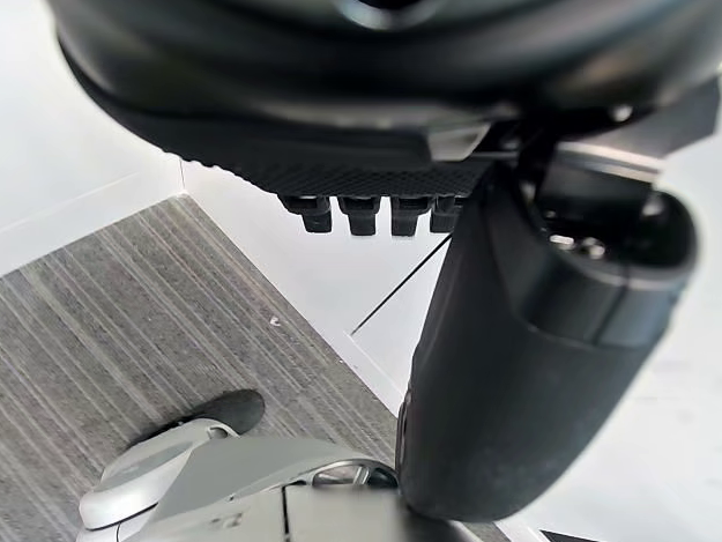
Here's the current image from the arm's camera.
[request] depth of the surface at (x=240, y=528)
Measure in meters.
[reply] 0.10 meters
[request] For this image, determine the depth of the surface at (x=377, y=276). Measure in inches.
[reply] 17 inches
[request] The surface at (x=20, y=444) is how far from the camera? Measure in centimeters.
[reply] 47 centimeters
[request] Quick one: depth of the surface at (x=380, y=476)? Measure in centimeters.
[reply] 13 centimeters
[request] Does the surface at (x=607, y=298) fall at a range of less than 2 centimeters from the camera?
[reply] no
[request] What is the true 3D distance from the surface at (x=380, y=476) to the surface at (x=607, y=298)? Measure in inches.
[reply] 5 inches
